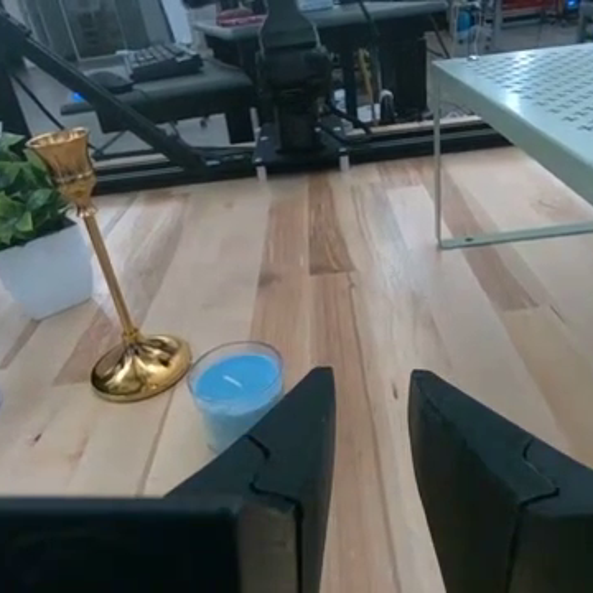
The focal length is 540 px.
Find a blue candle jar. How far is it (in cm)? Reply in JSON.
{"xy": [234, 373], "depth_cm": 29.0}
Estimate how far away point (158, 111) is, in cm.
101.3
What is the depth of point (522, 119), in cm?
23.3
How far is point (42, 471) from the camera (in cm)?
29.6
